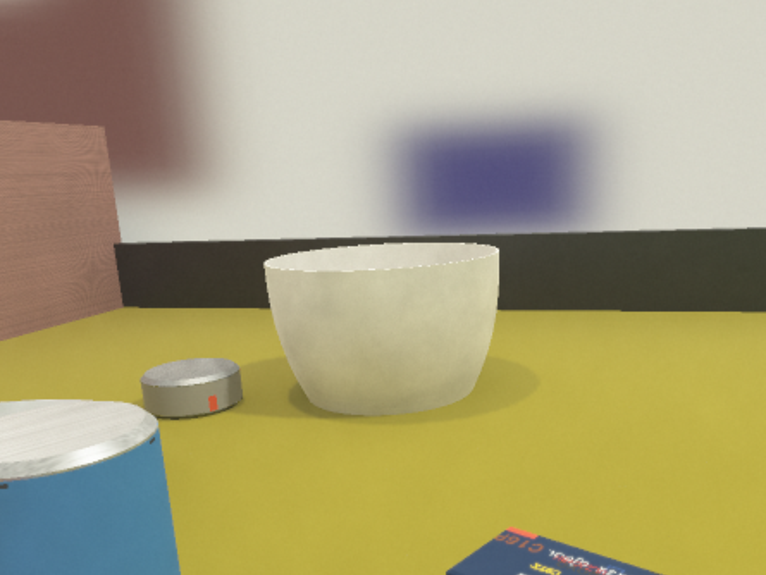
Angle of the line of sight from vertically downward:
81 deg
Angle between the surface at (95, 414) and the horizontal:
0 deg
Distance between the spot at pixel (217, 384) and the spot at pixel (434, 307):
20.5 cm
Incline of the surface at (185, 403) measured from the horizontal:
90 deg
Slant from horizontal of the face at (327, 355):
77 deg
